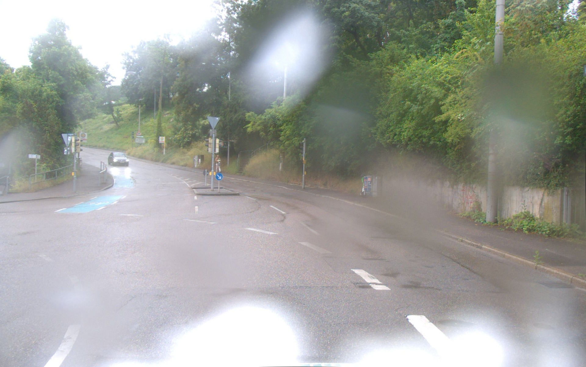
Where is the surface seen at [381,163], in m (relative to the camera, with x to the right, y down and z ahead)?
(4.49, -0.86, 26.62)

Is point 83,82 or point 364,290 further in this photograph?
point 83,82

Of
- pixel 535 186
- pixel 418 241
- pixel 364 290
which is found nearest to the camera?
pixel 364 290

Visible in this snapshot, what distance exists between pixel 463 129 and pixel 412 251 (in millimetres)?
7310

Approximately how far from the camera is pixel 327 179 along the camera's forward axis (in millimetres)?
35080

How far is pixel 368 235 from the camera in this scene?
12.8m

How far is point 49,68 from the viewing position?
35515 millimetres

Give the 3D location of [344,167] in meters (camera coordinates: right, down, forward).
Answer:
(3.11, -0.80, 32.67)

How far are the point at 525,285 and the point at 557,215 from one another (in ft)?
19.5

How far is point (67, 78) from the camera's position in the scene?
118 ft

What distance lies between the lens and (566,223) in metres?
12.2

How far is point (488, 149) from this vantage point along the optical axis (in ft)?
52.7

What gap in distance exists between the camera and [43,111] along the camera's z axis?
33.0 metres

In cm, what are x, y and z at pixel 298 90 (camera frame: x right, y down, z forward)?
(7, -706, 4085)

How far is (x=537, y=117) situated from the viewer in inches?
502

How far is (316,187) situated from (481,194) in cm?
1879

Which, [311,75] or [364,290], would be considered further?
[311,75]

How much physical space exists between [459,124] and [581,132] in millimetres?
4567

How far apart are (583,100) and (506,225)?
172 inches

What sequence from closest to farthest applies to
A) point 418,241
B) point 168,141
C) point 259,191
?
point 418,241, point 259,191, point 168,141

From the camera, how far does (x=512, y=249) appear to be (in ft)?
33.8

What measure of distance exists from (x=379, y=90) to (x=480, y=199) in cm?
879

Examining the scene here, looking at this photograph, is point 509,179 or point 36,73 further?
point 36,73
